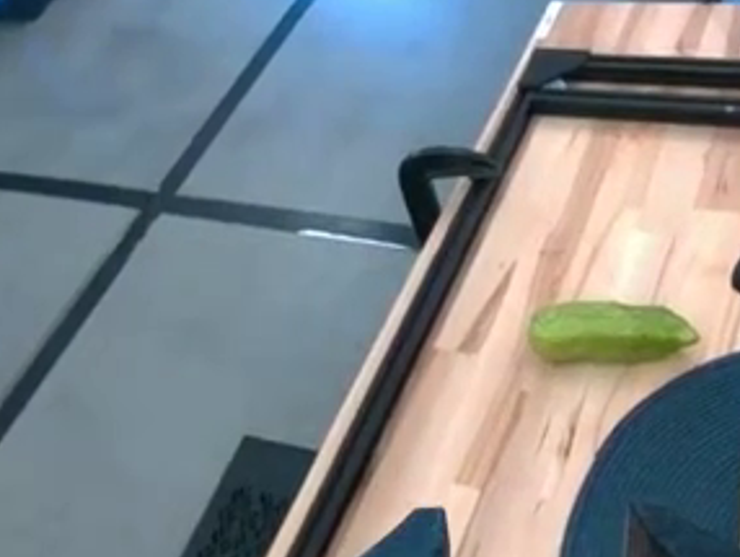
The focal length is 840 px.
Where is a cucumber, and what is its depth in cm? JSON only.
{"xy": [583, 332], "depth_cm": 64.3}
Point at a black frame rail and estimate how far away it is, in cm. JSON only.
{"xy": [583, 86], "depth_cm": 84.4}
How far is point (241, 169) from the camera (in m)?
2.310
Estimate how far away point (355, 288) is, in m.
1.954
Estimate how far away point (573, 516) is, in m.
0.600
